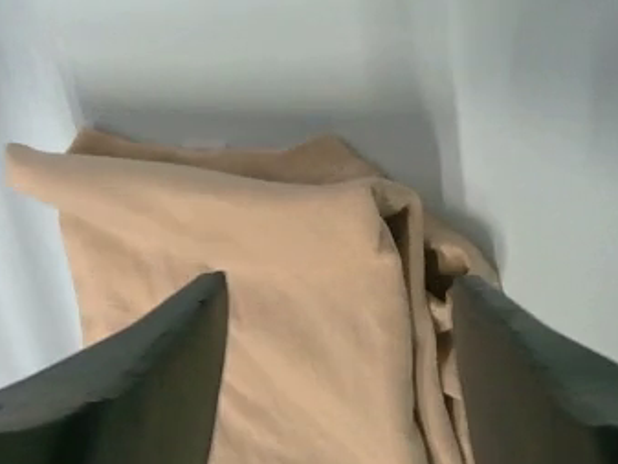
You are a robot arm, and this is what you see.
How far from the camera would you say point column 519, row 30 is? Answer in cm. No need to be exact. Roughly 18 cm from the viewpoint.
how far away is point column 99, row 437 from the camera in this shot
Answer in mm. I'd estimate 79 mm.
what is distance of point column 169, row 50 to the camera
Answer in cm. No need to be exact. Close to 30 cm.
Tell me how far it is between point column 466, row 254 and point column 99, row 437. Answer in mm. 150 mm or so.
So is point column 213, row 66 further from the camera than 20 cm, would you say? Yes
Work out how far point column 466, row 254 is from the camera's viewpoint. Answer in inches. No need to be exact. The depth is 8 in.
